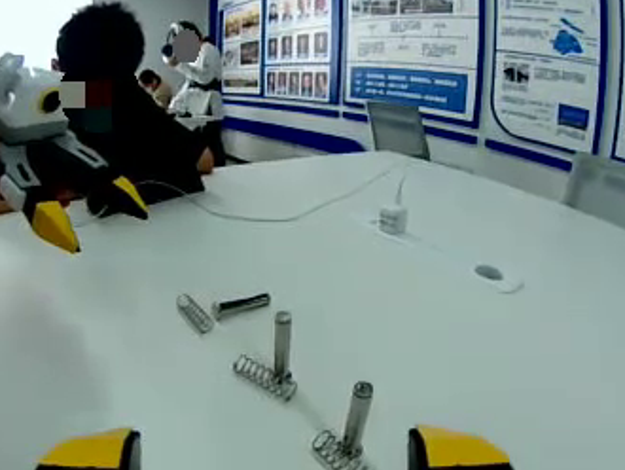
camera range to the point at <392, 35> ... 2468 millimeters.
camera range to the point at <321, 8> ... 2924 millimeters.
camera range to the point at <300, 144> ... 3547 millimeters.
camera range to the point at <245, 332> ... 344 millimeters.
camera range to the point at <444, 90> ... 2292 millimeters.
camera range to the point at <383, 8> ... 2454 millimeters.
